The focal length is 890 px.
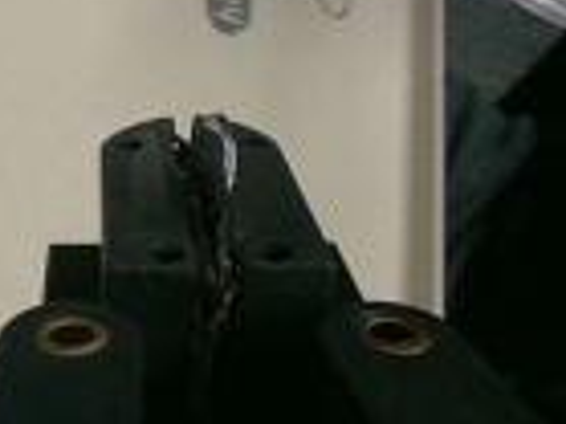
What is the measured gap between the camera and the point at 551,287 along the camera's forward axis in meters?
0.375

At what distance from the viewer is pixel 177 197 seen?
9.7cm

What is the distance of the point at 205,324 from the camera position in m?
0.085

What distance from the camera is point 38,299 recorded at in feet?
0.774

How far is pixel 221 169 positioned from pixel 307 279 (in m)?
0.021

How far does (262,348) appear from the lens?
3.33 inches

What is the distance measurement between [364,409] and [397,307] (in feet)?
0.052

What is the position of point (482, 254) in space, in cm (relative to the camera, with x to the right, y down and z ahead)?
(8.2, 1.8, 40.4)

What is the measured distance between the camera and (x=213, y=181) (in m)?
0.099

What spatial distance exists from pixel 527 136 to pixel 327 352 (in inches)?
17.21

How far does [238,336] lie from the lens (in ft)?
0.275

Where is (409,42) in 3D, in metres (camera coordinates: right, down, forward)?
(0.048, -0.067, 0.364)

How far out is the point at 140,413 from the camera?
0.213 ft

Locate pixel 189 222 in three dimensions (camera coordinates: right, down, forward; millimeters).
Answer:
(-10, 1, 93)

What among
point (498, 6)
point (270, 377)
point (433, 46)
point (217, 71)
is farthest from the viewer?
point (498, 6)

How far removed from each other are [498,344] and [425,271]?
7.7 cm

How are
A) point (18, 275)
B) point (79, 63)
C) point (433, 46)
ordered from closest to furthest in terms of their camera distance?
point (18, 275)
point (79, 63)
point (433, 46)

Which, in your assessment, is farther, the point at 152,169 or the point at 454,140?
the point at 454,140

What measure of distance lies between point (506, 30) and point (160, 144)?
4.876 ft

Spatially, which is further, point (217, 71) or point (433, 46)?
point (433, 46)

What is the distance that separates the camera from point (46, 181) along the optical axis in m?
0.253

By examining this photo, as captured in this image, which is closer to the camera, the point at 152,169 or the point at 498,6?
the point at 152,169

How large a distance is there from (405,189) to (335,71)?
5.0 cm
